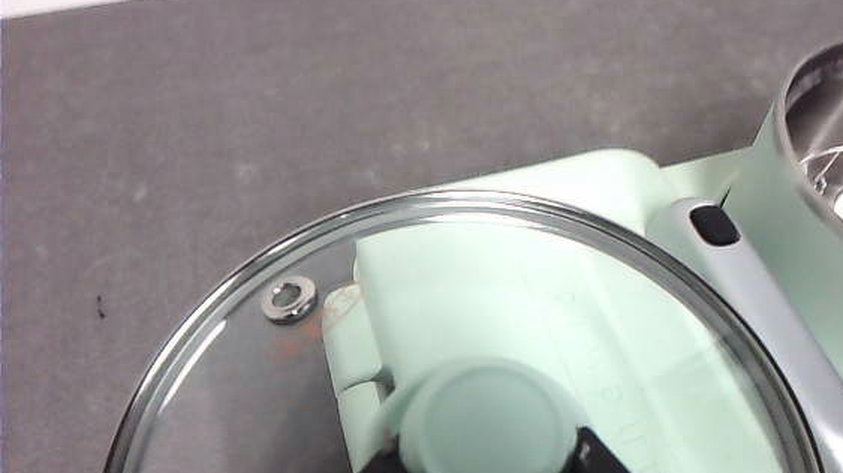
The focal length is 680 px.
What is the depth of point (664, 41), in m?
0.543
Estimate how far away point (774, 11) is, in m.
0.573
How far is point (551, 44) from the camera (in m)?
0.533
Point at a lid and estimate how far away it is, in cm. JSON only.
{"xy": [517, 313], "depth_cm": 18.1}
